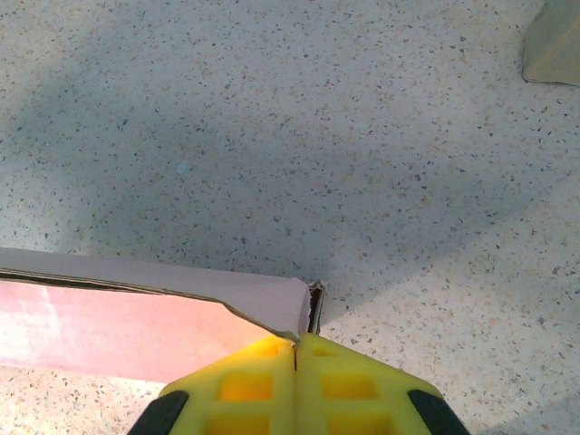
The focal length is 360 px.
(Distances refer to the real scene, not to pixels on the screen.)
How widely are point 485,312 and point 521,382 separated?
4.3cm

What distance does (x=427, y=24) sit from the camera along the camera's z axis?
25.1 cm

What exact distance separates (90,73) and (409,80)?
25.2 centimetres

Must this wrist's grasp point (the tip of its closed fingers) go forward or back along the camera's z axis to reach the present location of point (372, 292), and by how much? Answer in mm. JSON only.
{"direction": "forward", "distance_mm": 132}

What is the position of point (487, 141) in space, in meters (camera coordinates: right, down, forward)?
(0.128, -0.052, 0.231)

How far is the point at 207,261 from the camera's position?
245 mm

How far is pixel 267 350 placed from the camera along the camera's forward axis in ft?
0.262

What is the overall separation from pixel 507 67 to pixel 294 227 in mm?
179

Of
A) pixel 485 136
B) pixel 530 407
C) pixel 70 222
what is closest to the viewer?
pixel 530 407

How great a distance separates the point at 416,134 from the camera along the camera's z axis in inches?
9.40

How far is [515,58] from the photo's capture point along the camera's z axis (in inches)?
9.36

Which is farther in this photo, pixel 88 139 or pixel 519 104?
pixel 88 139

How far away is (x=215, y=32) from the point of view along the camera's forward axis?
10.91 inches

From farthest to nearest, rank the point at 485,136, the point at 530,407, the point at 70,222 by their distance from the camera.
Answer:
the point at 70,222 → the point at 485,136 → the point at 530,407

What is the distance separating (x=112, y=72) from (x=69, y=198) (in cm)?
10.8

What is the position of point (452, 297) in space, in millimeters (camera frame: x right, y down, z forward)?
(99, 47, 217)

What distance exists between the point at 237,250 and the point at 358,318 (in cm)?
9.1

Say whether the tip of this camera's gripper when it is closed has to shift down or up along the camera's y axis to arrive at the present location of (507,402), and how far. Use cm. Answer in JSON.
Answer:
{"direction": "down", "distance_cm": 7.0}

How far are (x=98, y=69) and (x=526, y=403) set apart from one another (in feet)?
1.255

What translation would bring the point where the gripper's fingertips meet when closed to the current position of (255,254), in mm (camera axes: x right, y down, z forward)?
(-26, -12, 148)

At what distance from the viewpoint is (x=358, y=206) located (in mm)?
236

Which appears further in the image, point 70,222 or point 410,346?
point 70,222

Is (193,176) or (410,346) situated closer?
(410,346)

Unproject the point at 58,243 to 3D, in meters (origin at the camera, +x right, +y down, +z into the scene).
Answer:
(-0.176, 0.017, 0.265)

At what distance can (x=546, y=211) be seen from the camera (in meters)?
0.218

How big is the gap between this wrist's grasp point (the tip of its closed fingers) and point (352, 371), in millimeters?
25

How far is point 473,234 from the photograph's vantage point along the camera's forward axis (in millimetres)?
222
